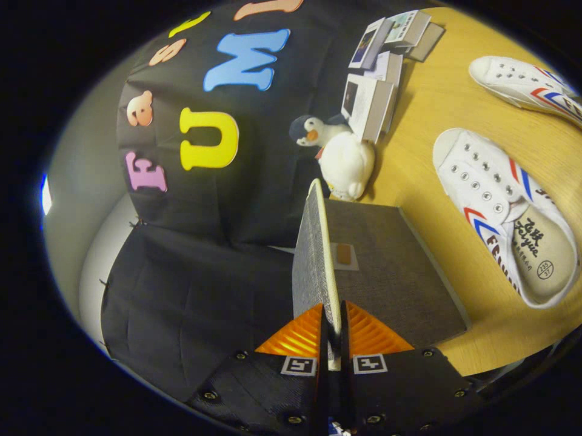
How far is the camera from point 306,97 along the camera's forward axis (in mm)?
611

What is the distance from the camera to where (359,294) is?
160mm

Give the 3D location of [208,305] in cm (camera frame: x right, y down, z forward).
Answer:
(-37.9, 41.9, 73.6)

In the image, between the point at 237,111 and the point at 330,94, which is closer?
the point at 330,94

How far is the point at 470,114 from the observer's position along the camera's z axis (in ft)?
0.481

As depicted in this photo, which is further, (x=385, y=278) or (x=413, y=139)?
(x=413, y=139)

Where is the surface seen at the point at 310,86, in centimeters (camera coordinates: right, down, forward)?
(3.7, -55.4, 57.5)

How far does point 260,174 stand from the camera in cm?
84.8

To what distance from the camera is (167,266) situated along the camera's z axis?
846 millimetres

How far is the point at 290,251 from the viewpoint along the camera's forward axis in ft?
3.535

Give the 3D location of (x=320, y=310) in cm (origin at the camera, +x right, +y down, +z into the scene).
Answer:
(1.8, 7.5, 12.6)

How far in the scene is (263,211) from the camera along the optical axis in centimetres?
98.2

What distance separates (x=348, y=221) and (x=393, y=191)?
0.172 metres

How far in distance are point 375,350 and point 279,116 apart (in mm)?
801

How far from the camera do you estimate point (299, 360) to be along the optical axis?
0.220 feet

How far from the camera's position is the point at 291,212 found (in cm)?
98.1

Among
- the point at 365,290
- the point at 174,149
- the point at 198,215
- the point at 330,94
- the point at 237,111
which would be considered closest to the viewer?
the point at 365,290

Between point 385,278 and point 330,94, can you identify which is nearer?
point 385,278

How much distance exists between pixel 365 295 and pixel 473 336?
179 millimetres

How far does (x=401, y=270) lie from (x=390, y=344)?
13.9 cm

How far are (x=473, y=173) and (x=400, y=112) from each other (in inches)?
11.65

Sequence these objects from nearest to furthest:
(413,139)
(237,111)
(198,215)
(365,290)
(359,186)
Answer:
(365,290) → (413,139) → (359,186) → (237,111) → (198,215)

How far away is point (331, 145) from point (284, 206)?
0.543 metres
